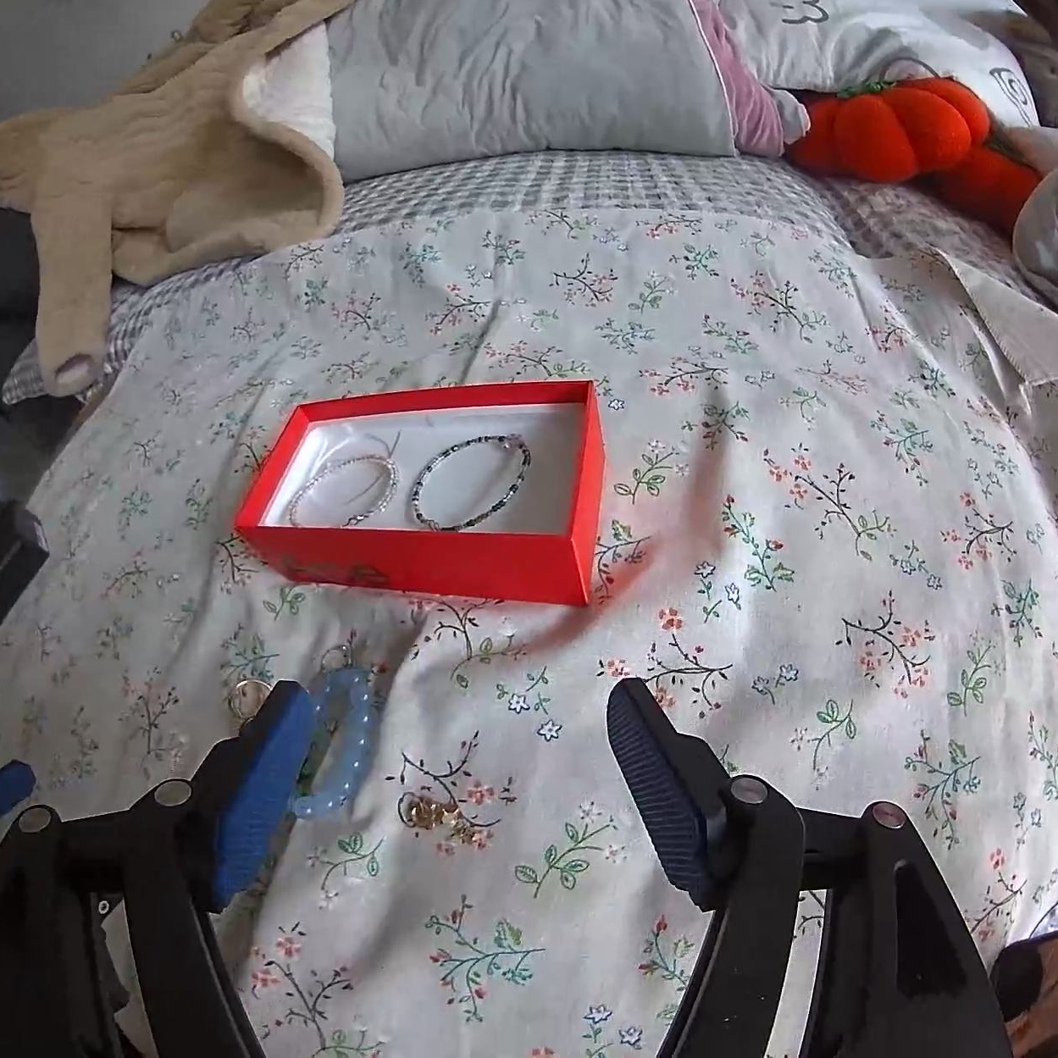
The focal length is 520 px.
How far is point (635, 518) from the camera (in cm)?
26.0
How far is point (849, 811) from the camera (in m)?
0.15
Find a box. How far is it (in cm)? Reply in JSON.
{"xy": [535, 551], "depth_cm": 20.5}
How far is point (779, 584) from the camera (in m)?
0.22
